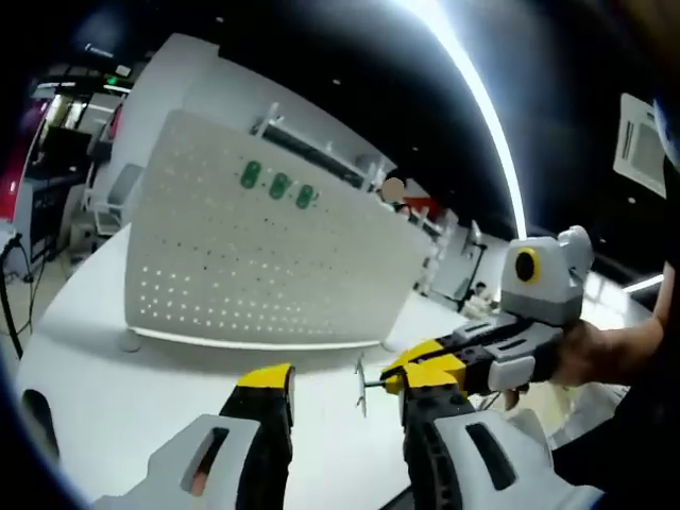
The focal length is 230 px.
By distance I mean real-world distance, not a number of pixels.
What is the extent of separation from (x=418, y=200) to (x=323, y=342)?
3988 millimetres

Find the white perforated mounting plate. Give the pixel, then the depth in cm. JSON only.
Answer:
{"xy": [255, 266], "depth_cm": 36.8}

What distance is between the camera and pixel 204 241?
0.302 metres

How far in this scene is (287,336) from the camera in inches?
18.12

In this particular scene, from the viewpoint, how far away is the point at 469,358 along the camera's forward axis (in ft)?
0.369

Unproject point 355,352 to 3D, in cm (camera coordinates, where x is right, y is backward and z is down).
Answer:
(3.2, -58.0, 25.0)

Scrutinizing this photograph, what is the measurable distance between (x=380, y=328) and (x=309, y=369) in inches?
11.79

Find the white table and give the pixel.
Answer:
[106,393]

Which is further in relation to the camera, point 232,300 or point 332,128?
point 332,128

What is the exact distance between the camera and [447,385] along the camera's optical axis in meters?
0.079

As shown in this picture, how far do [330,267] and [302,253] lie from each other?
7.7 centimetres

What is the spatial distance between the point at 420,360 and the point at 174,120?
1.317ft

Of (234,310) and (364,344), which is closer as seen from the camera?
(234,310)

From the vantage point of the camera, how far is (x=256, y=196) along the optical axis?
0.328 m

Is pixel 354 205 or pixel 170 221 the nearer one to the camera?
pixel 170 221

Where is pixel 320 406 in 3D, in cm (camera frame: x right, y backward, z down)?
(-4.0, -33.1, 25.2)

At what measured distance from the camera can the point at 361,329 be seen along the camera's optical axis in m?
0.606

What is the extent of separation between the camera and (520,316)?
0.143 meters

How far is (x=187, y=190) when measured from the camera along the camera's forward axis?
0.854 ft
